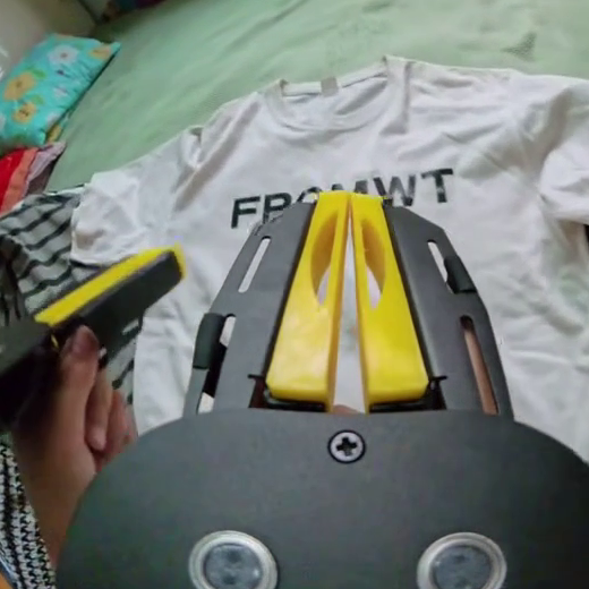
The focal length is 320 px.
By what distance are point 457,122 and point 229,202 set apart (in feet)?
1.222

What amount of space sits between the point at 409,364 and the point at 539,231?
353 millimetres

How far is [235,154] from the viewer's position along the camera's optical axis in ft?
1.671

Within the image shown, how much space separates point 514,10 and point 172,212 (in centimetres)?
87.0

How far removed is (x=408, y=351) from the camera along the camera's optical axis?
7.0 cm

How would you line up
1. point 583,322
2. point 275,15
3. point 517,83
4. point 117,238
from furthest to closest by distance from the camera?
point 275,15, point 117,238, point 517,83, point 583,322

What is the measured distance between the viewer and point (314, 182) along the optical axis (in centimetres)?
43.9

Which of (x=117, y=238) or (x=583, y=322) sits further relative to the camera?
(x=117, y=238)

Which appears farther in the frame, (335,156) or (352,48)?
(352,48)

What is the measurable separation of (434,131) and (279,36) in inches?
21.42

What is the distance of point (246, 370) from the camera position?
0.234 feet

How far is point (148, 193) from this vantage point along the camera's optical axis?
1.838 feet

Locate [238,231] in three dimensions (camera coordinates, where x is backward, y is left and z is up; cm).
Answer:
(-46.9, 8.5, 9.1)

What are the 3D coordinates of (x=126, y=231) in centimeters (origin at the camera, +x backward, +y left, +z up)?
(-52.6, 30.2, 9.4)

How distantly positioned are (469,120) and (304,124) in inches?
10.61

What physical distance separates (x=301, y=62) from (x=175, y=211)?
40.7 centimetres

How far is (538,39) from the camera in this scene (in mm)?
358

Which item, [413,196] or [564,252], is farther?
[413,196]

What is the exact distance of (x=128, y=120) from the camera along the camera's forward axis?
710mm

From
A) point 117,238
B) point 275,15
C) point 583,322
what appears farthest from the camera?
point 275,15

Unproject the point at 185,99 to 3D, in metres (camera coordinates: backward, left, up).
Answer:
(-0.637, 0.280, 0.435)

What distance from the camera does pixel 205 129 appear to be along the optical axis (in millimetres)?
531

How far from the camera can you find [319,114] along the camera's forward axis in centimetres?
46.8
